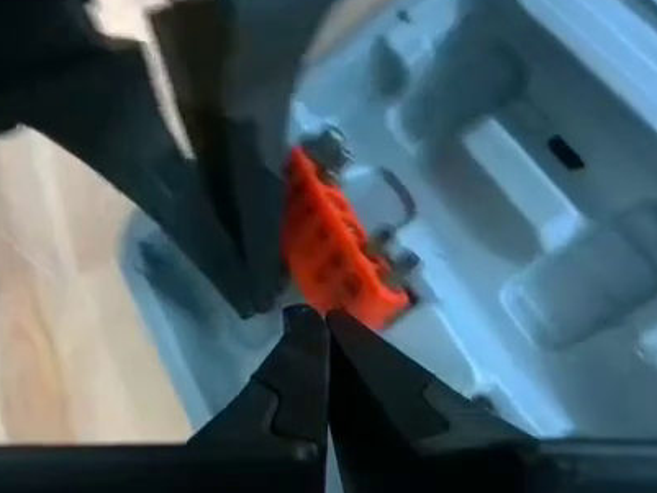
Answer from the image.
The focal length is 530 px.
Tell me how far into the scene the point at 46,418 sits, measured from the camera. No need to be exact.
Approximately 17 centimetres.
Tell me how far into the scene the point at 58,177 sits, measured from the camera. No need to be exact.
Approximately 19 centimetres.
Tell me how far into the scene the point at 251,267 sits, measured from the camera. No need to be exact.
Approximately 12 centimetres.
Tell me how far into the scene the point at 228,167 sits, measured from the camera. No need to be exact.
Approximately 11 centimetres.
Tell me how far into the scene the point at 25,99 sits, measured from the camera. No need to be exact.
Approximately 7 centimetres.
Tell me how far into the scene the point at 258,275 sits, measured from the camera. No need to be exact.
Approximately 12 centimetres.
